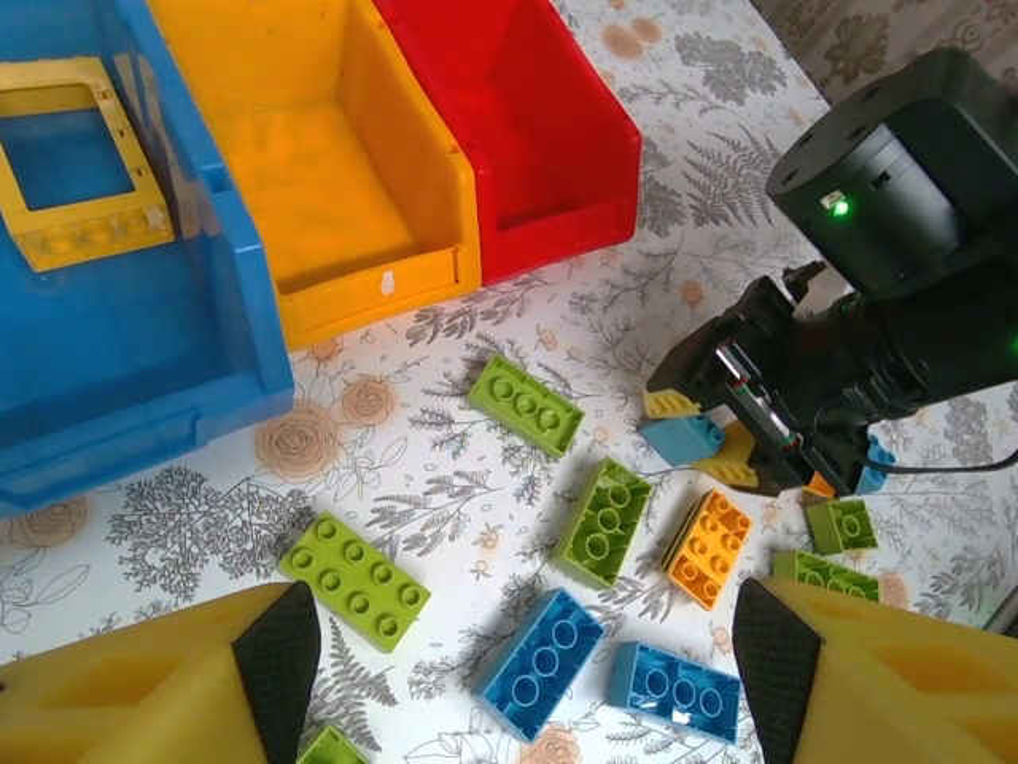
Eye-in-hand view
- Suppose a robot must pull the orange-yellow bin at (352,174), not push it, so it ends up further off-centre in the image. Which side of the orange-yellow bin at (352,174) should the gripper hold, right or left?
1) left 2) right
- 1) left
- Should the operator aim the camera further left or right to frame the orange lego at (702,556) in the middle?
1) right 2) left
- 1) right
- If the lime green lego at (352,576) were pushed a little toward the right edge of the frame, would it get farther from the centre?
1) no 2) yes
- 1) no
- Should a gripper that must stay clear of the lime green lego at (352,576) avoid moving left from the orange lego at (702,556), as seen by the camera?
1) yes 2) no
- 1) yes
